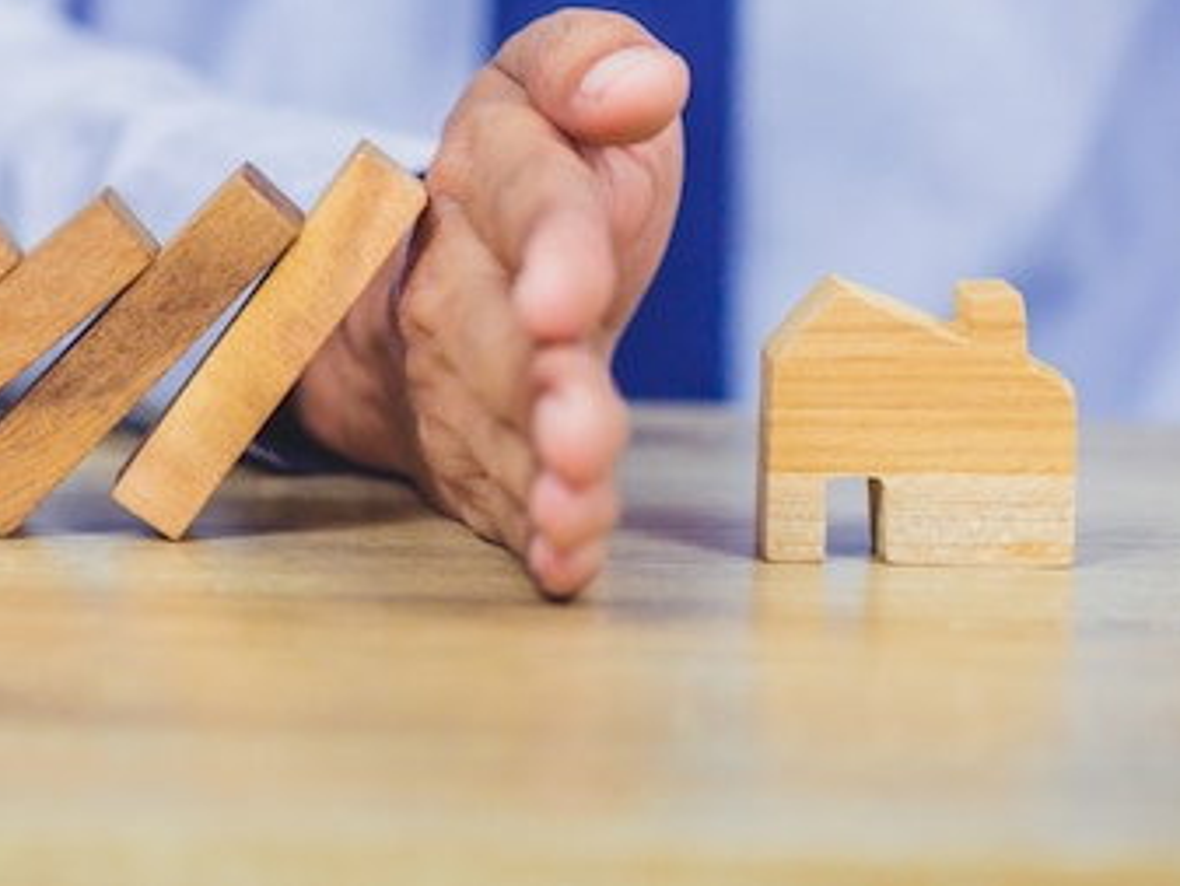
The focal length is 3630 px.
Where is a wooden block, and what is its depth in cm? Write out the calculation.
Location: (271, 341)
Edge pixels: (141, 520), (400, 166)
Size in the image = √((400 - 141)² + (520 - 166)²) = 439 px
Actual size ≈ 7.2 cm
Depth = focal length × actual size / size in the image = 3630 × 7.2 / 439 = 59.5 cm
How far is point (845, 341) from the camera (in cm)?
59.5
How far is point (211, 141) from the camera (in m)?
0.763
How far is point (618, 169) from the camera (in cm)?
60.7
